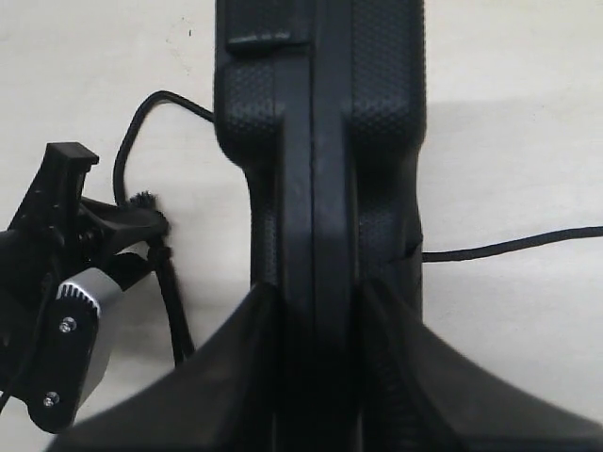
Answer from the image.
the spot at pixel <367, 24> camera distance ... 10.8 cm.
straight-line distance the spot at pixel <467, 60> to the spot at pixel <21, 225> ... 29.3 cm.
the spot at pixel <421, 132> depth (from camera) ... 11.0 cm.
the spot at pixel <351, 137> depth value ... 10.7 cm.
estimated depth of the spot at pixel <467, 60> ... 32.7 cm.
